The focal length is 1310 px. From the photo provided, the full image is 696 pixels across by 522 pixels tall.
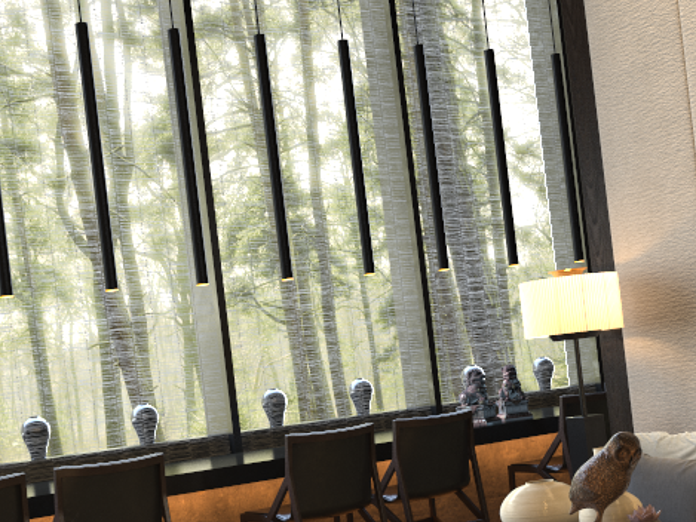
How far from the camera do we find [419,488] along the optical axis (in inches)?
241

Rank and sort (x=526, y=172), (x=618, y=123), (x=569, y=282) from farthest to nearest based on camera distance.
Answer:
1. (x=526, y=172)
2. (x=618, y=123)
3. (x=569, y=282)

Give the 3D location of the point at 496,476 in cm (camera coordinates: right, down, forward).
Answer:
(83, 121, 729)

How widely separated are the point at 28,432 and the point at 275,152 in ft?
6.81

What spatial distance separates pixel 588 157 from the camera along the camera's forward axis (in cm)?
518

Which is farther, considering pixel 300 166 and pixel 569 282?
pixel 300 166

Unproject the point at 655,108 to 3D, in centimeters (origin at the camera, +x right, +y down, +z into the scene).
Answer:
(114, -57, 488)

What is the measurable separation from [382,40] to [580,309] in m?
4.54

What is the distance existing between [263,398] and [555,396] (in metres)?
2.35

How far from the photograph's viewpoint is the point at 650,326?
16.2 feet

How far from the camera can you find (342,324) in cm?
837

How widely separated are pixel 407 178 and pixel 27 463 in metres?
3.11

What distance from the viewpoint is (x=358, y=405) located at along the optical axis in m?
8.35

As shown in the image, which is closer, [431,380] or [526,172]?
[431,380]

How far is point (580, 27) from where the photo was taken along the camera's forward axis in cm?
520

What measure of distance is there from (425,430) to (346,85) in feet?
6.70

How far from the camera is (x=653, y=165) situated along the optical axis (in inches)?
193

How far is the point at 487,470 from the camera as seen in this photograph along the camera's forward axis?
7259 mm

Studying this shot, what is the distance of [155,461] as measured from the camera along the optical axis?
5.37 meters

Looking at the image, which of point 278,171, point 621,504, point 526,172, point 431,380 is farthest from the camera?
point 526,172

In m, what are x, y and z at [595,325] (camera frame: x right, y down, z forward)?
(0.90, 0.23, 4.74)

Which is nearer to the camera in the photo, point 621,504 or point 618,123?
point 621,504

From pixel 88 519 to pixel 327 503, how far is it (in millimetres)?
1116
